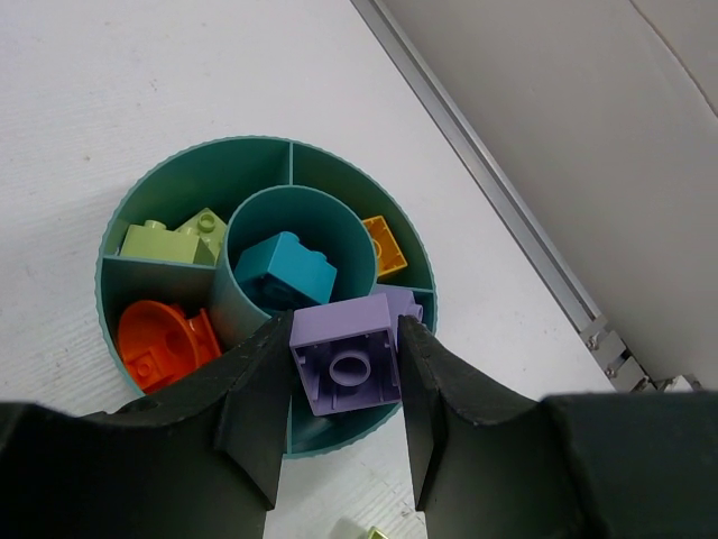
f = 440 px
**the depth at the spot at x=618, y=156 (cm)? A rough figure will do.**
Approx. 39 centimeters

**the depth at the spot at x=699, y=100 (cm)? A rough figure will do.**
Approx. 33 centimeters

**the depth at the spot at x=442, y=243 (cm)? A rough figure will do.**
Approx. 36 centimeters

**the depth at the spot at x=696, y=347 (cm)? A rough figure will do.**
Approx. 39 centimeters

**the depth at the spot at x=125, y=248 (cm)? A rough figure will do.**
Approx. 18 centimeters

